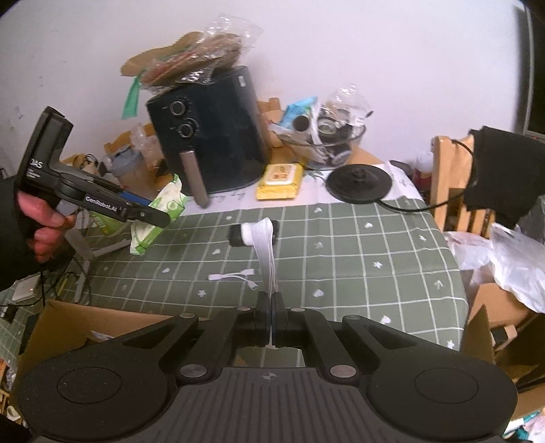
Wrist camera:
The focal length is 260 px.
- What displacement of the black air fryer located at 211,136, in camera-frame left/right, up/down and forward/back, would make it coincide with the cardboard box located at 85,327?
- 11.3cm left, 33.9cm down, 26.9cm back
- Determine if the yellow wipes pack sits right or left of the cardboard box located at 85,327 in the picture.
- right
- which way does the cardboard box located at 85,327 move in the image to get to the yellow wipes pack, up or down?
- up
